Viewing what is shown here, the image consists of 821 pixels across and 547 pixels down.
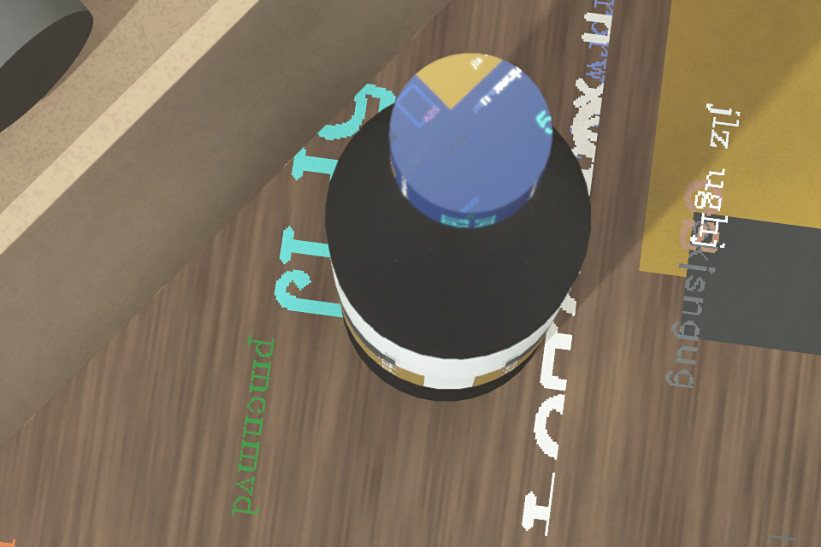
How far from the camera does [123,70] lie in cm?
64.8

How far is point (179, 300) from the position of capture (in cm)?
64.3

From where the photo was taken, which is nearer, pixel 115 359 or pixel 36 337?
pixel 36 337

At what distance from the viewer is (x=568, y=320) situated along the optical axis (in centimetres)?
64.2

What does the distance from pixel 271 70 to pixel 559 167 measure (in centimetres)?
8.8

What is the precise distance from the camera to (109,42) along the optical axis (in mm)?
649

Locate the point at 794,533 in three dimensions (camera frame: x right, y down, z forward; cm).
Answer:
(10.8, 7.3, 63.4)

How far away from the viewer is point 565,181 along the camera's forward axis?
48.9 cm

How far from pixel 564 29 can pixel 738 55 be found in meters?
0.051

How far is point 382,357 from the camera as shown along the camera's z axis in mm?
573

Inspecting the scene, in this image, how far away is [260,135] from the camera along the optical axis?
1.928ft

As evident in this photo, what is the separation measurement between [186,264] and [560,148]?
177 millimetres

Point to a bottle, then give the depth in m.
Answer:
[456,229], 0.435 m

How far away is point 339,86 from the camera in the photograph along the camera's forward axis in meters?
0.622

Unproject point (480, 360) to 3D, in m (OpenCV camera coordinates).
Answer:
(0.016, 0.020, 0.531)

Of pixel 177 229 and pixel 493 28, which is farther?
pixel 493 28

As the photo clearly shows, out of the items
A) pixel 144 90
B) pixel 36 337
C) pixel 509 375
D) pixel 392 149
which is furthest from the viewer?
pixel 509 375

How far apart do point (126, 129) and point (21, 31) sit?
124 millimetres
